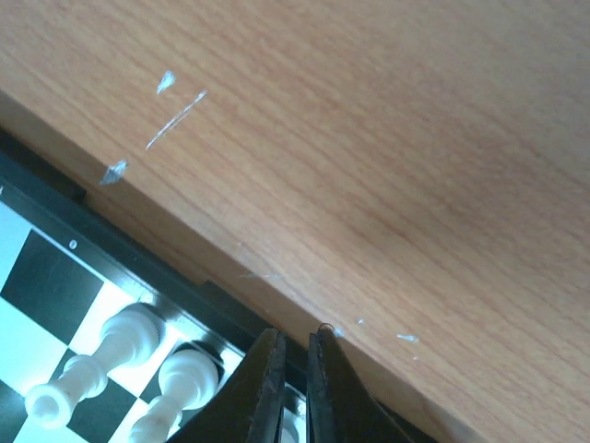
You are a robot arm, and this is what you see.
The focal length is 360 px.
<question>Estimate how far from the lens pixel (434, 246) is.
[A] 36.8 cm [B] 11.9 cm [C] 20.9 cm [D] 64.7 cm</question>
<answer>B</answer>
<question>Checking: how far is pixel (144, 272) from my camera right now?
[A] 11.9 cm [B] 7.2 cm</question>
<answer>A</answer>
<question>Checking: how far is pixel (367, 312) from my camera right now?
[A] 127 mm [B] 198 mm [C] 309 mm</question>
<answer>A</answer>
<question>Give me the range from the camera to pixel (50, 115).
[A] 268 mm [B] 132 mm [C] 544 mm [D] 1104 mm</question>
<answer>B</answer>
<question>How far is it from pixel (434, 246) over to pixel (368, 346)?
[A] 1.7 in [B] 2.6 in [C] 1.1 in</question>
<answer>A</answer>
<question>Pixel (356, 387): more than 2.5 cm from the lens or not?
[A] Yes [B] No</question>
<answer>A</answer>
